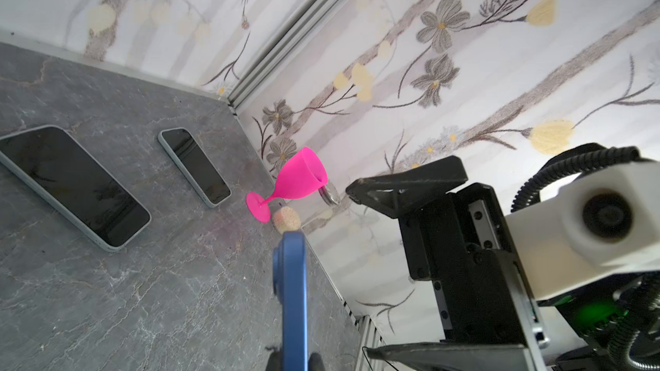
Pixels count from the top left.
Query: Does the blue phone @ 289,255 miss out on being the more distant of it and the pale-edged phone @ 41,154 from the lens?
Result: yes
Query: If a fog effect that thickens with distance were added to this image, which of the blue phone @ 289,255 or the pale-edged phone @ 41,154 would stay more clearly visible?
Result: the blue phone
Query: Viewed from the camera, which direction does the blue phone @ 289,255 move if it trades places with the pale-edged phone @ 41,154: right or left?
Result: left
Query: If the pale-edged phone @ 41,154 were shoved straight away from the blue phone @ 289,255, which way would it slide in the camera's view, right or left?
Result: left
